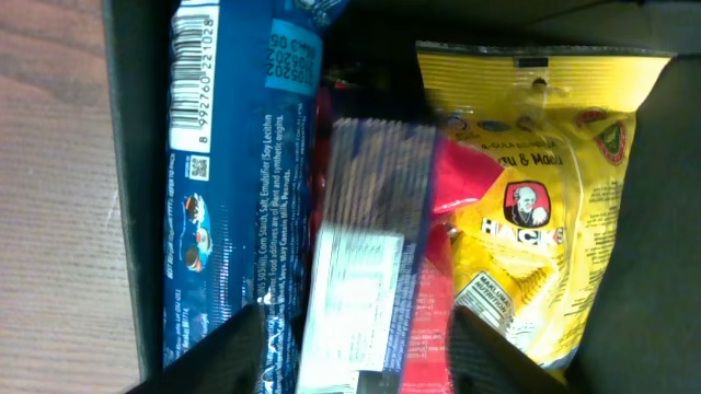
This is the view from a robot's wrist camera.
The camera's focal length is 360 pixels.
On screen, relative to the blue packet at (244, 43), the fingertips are lower.
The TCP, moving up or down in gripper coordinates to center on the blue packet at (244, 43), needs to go 6.8cm up.
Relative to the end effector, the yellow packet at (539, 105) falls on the right.
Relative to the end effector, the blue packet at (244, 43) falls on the left.
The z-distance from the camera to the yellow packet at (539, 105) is 13.6cm.
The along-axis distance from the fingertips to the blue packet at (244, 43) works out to 2.0cm.
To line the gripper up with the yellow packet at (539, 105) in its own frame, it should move 7.2cm to the right and 4.4cm up.
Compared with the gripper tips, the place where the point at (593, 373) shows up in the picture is lower.
